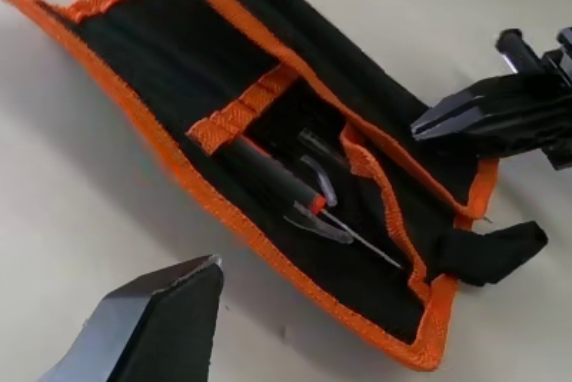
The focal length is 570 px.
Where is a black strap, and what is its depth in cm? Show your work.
Location: (481, 261)
Edge pixels: (490, 233), (494, 283)
Apparent span = √((494 − 490)² + (283 − 233)²) = 50 px
Physical span ≈ 1.9 cm
Depth = focal length × physical span ÷ apparent span = 570 × 1.9 ÷ 50 = 21.7 cm
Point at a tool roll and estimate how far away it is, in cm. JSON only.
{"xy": [262, 108], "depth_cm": 20.7}
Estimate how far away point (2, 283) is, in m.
0.130
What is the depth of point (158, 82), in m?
0.188
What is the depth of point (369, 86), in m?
0.232
